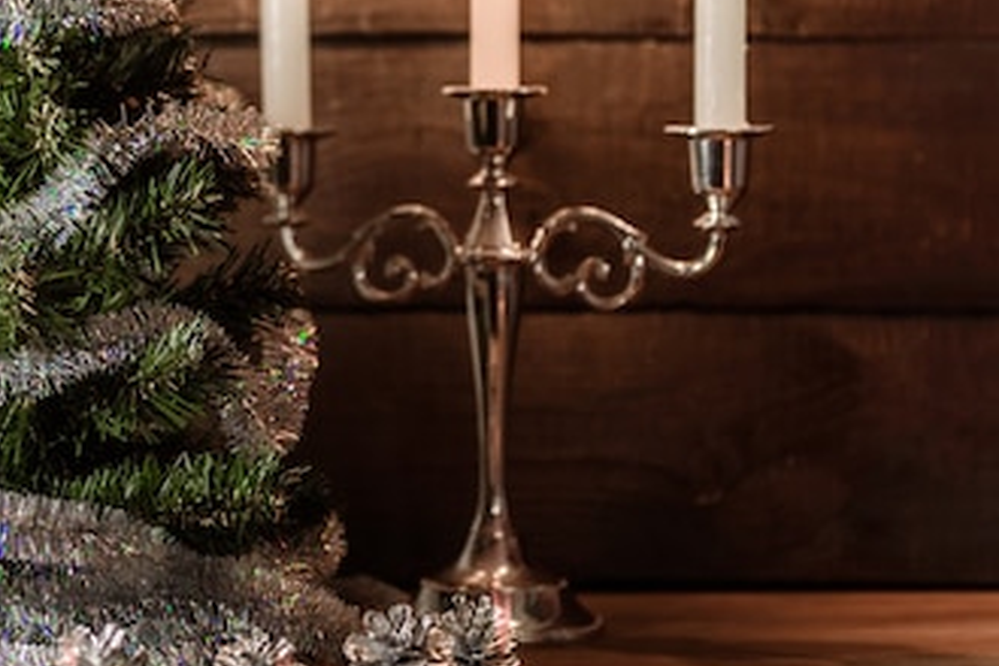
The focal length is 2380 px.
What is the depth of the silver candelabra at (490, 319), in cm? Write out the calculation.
Opposite edges: (521, 84), (521, 644)
Physical size ~ 26.2 cm
Size in the image = 644 - 84 = 560 px
Depth = focal length * physical size / size in the image = 2380 * 26.2 / 560 = 111.3 cm
